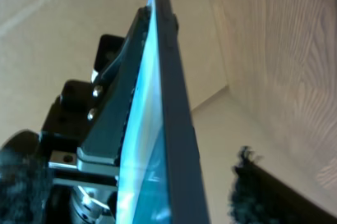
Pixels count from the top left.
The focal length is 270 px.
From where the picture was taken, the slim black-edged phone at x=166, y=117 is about 7.2 centimeters away.
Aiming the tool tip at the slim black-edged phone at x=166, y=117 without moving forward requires 0.6 centimeters to the right and 3.0 centimeters up.
